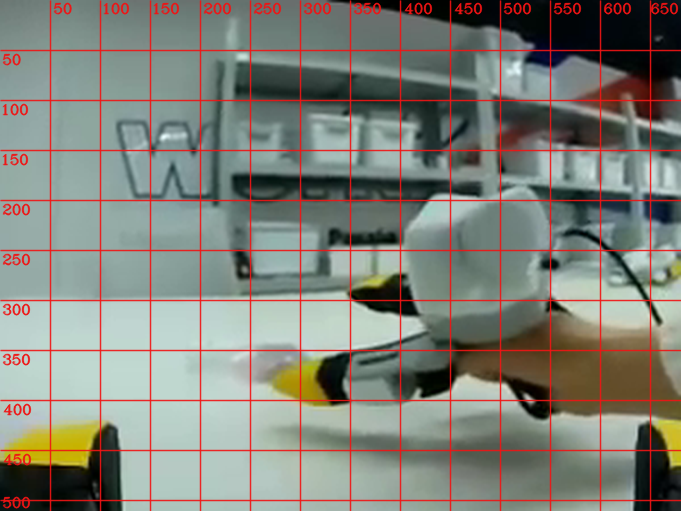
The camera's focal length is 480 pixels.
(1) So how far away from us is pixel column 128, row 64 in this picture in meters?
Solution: 2.61 m
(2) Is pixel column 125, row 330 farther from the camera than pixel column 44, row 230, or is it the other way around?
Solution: Pixel column 44, row 230
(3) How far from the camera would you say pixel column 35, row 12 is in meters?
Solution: 2.40 m
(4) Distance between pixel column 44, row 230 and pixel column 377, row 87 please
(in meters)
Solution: 2.12 m
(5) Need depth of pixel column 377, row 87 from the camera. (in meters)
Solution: 2.56 m
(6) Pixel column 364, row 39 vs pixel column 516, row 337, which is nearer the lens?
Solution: Pixel column 516, row 337
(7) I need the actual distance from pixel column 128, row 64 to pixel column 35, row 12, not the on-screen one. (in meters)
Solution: 0.84 m
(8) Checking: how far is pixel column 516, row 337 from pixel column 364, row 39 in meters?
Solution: 3.22 m
